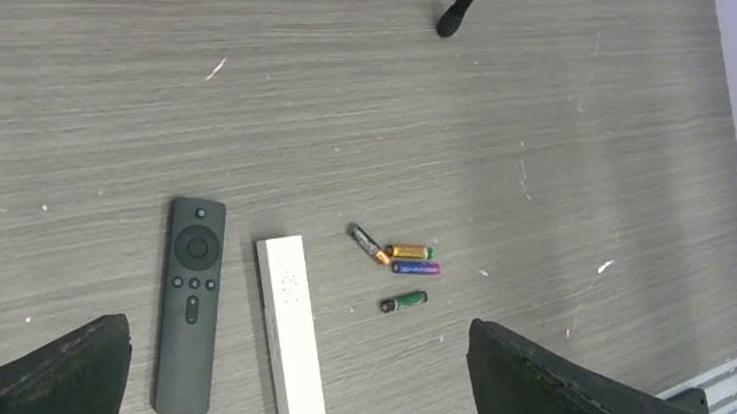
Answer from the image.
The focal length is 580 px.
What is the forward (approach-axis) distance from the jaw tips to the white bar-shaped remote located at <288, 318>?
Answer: 15.4 cm.
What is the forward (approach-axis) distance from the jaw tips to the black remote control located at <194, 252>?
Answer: 18.0 cm.
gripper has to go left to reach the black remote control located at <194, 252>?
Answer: Yes.
